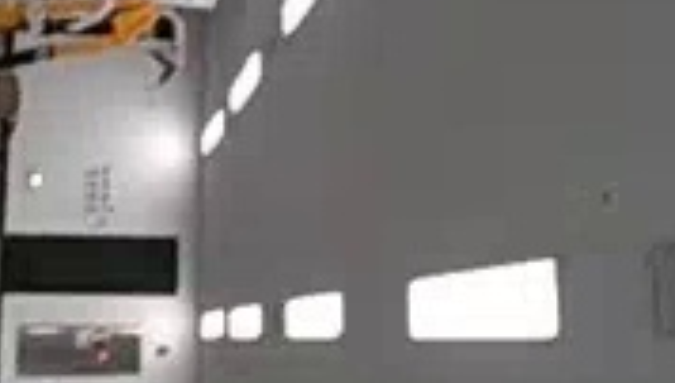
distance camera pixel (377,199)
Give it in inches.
181.8 in

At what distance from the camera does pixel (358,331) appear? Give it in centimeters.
483.1 cm

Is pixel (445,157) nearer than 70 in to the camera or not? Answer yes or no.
No

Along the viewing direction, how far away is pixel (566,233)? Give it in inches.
112.9 in

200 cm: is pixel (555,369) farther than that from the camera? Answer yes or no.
Yes

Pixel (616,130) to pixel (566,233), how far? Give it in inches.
15.9 in

